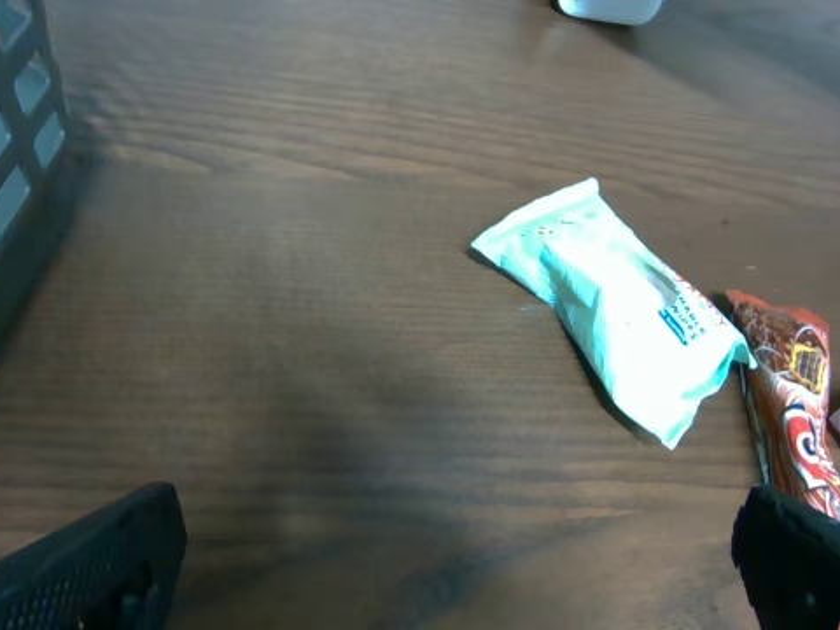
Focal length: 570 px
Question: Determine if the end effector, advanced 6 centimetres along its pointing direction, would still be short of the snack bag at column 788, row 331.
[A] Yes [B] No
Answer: A

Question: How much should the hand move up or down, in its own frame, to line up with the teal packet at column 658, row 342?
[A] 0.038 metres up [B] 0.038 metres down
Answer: B

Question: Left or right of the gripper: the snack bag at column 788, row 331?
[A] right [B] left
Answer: A

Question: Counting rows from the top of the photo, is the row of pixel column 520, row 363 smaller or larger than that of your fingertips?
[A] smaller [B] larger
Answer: A

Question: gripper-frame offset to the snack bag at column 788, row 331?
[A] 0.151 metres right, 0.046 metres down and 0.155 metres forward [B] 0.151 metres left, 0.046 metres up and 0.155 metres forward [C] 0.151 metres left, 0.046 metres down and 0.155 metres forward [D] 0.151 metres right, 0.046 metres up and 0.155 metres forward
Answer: A

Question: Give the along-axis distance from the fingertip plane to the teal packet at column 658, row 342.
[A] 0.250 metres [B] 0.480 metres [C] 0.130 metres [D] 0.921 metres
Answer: C

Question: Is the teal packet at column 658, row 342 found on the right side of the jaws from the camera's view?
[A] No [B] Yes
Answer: B

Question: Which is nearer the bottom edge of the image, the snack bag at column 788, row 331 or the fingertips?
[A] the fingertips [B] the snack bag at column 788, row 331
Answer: A

